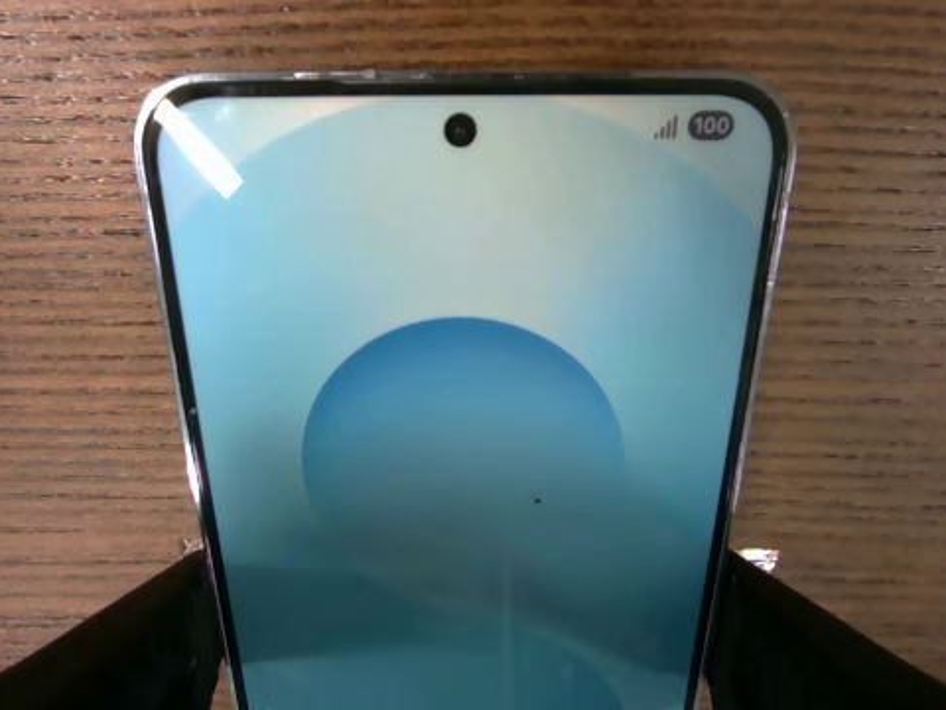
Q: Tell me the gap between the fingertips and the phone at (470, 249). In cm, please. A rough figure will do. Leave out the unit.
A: 5
